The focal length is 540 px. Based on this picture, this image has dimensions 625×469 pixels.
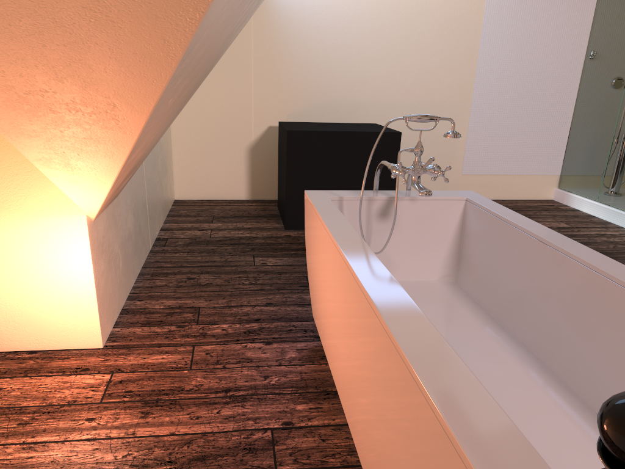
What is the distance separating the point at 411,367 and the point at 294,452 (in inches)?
36.6

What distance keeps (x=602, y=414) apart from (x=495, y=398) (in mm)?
1072

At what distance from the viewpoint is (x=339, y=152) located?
13.4 feet

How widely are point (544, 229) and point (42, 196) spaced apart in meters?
1.86

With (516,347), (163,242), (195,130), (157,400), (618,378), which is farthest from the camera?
(195,130)

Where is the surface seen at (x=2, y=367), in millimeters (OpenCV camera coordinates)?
(-1252, 448, 2182)

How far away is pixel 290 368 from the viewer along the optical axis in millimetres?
2241

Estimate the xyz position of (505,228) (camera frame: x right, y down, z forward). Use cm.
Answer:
(73, -10, 206)

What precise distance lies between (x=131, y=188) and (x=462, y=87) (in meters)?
3.46

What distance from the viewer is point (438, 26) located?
4954 mm

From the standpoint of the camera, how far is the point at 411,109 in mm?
5161

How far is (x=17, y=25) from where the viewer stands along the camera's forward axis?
935 millimetres

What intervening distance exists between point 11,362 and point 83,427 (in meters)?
0.61

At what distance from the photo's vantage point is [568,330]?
165 centimetres

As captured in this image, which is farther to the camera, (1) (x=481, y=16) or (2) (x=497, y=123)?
(2) (x=497, y=123)

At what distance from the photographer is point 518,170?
5514 millimetres

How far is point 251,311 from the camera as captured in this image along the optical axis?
2767 millimetres

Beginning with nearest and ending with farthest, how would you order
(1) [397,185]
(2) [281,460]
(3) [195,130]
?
(2) [281,460] < (1) [397,185] < (3) [195,130]

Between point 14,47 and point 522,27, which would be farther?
point 522,27

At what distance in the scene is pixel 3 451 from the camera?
1.71 metres

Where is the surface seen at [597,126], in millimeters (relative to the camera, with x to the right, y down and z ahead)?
(2641, -1206, 5017)

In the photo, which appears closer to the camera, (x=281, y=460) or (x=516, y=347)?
(x=281, y=460)

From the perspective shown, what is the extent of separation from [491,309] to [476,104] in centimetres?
366
